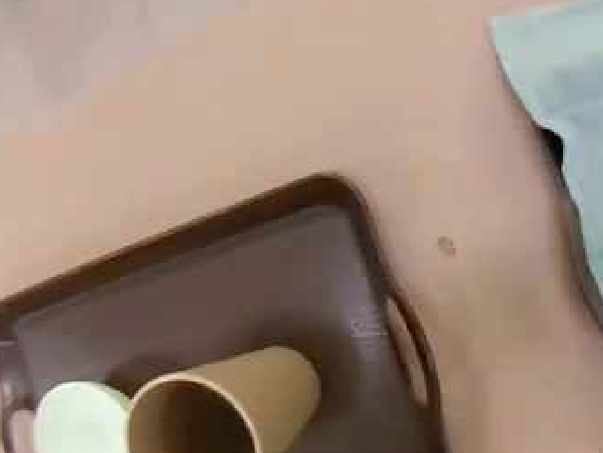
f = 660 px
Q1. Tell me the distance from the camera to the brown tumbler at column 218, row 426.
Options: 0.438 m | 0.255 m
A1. 0.438 m

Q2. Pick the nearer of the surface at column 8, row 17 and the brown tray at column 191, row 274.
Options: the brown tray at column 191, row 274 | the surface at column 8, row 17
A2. the brown tray at column 191, row 274

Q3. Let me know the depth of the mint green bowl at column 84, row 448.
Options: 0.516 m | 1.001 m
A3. 0.516 m

